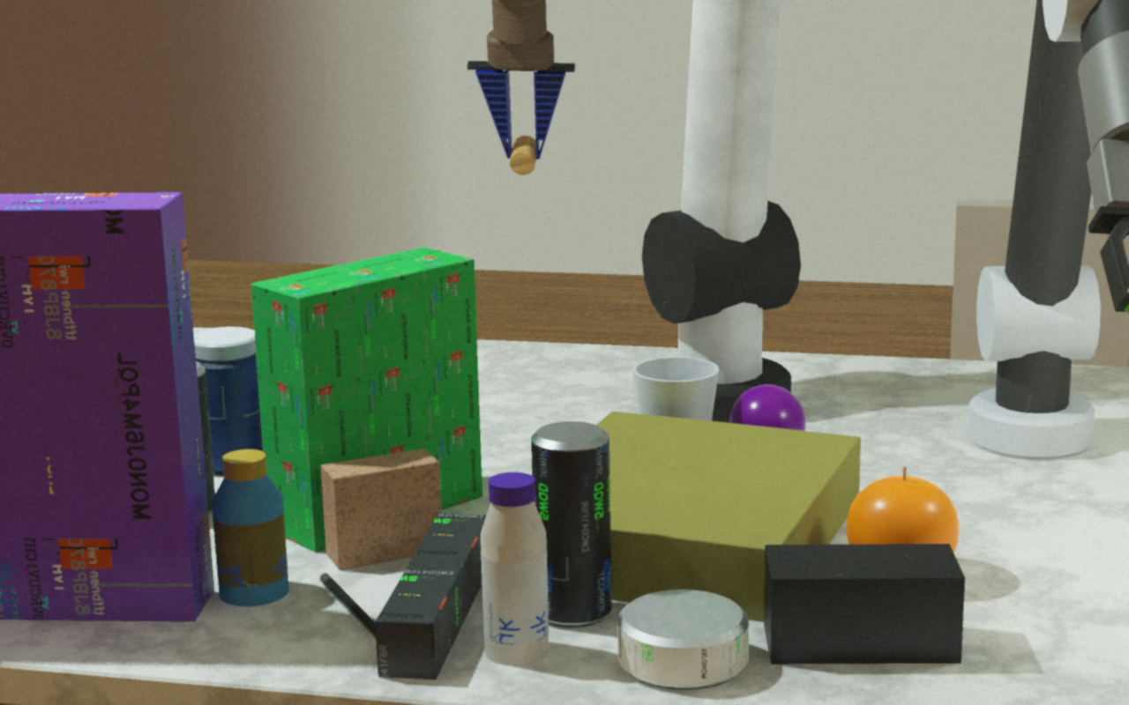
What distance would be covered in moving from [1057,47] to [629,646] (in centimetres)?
59.3

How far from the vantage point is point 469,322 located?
1425 millimetres

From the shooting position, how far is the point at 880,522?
125.8 centimetres

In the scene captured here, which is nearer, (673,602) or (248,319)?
(673,602)

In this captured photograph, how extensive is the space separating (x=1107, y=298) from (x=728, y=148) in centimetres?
273.4

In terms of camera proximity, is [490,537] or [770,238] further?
[770,238]

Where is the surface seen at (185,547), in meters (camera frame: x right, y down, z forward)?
(-0.260, 0.134, 1.234)

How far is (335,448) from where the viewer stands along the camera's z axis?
1.36 m

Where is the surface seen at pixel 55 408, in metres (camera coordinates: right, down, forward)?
(-0.343, 0.038, 1.211)

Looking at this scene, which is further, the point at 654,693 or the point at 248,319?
the point at 248,319

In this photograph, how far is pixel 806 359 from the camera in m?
1.83

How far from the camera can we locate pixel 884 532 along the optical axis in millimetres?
1256

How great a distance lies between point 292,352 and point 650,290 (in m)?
0.44

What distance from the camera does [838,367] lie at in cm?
180.0

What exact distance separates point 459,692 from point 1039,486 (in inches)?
22.54

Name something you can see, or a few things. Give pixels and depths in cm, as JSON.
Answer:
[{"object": "box", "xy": [719, 501], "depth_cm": 130.0}]

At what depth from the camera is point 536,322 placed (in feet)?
17.80

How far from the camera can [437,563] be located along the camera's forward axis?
1237 millimetres
